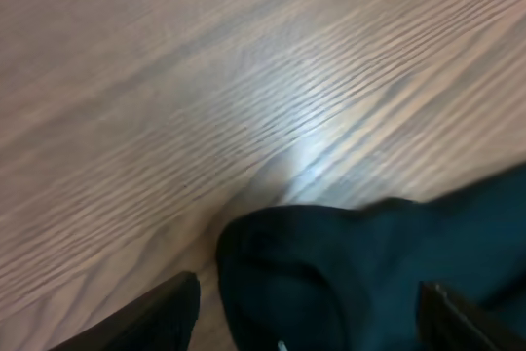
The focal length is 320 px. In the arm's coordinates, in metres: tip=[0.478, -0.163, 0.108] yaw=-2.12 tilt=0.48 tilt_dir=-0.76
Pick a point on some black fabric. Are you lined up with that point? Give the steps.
Black fabric: at (324, 267)
Spot straight below the gripper: (291, 235)
Gap right in the picture: about 0.020 m
Gap up in the picture: about -0.019 m
Picture right, in the arm's axes = (cos(yaw), sin(yaw)) = (cos(-2.12), sin(-2.12)) = (-0.522, -0.853)
Picture up, in the arm's axes = (-sin(yaw), cos(yaw)) = (0.853, -0.522)
Move = gap right * picture right + gap up * picture up = 0.020 * (-0.522, -0.853) + (-0.019) * (0.853, -0.522) = (-0.027, -0.007) m
New position = tip + move = (0.478, -0.163) + (-0.027, -0.007) = (0.451, -0.170) m
Length of the move = sqrt((-0.027)^2 + (-0.007)^2) = 0.028 m
Lined up (within 0.02 m)? 0.028 >= 0.02, so no
